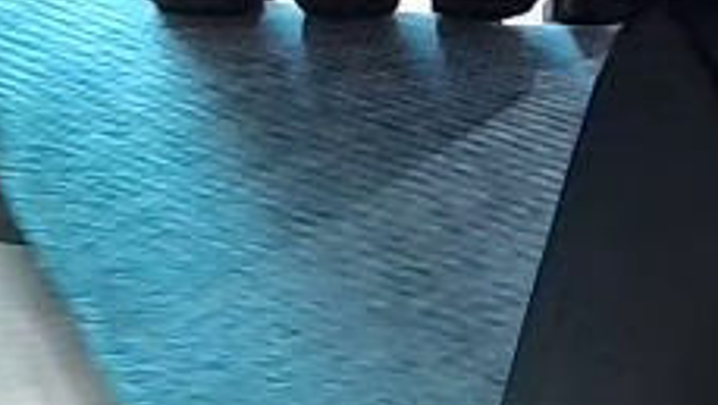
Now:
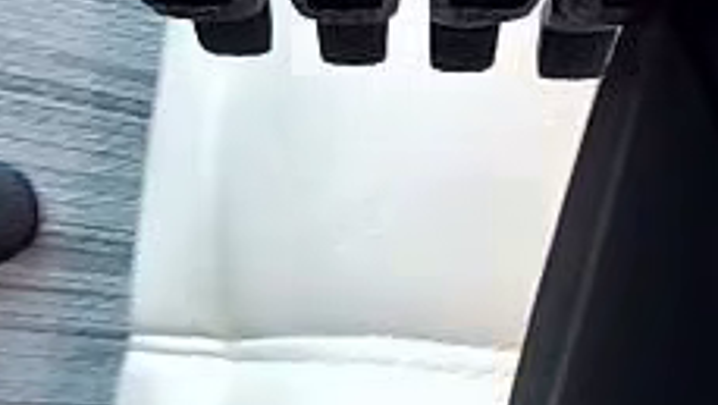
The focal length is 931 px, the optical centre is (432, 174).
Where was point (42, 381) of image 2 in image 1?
out of view
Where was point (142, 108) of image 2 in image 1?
out of view
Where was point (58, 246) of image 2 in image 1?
out of view
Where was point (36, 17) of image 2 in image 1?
out of view
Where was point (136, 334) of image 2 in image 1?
out of view
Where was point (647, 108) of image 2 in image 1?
on the gripper
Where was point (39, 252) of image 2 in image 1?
out of view
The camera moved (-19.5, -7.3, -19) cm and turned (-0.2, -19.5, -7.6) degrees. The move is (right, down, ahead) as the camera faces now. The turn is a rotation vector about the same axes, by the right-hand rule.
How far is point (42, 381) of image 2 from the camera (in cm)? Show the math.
Match in image 1: out of view, so can't triangulate
Estimated depth ~ 56.5 cm
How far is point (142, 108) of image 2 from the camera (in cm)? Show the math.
Match in image 1: out of view, so can't triangulate
Estimated depth ~ 60.8 cm
